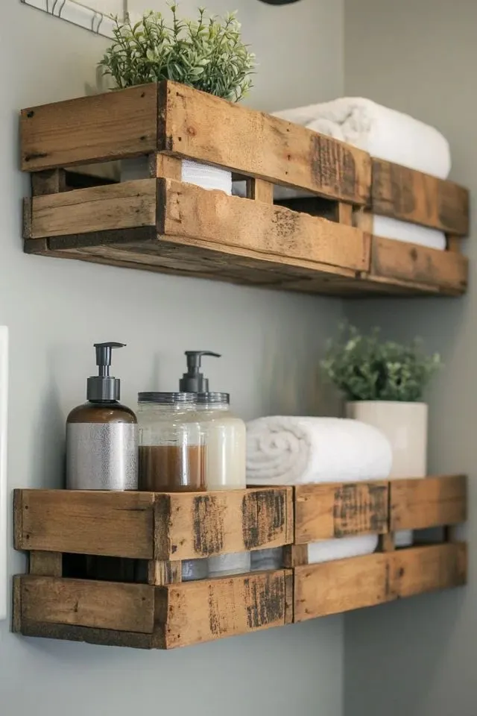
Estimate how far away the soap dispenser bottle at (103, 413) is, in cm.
212.2
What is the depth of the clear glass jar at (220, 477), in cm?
218.8
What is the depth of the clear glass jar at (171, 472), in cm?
214.0
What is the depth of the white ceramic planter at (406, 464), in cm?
258.6
